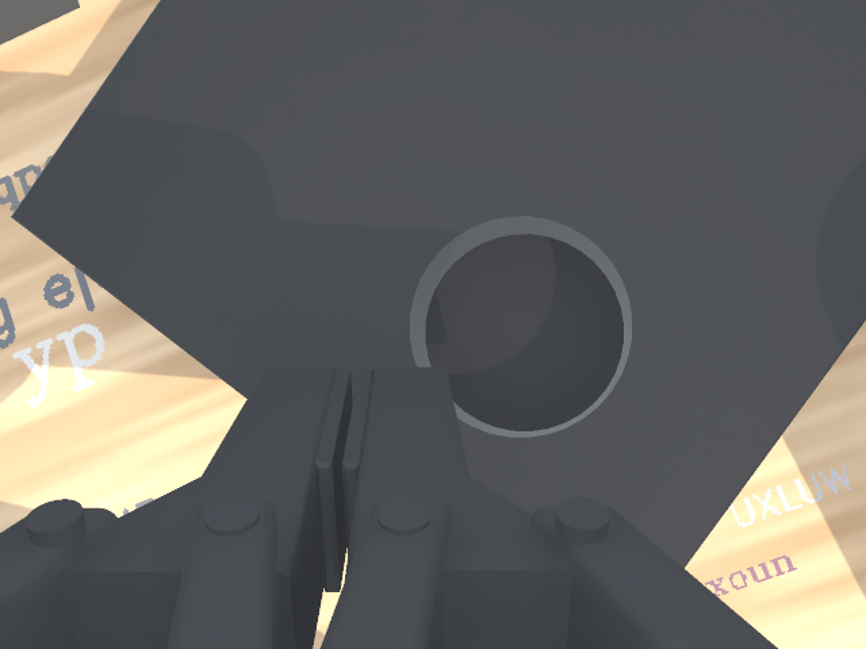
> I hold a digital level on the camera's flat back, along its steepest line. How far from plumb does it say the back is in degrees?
Roughly 81°.
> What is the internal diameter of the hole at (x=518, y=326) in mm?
Roughly 34 millimetres.
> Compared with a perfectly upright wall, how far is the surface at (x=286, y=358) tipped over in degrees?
Roughly 90°.
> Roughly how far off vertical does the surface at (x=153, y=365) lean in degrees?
Roughly 90°.
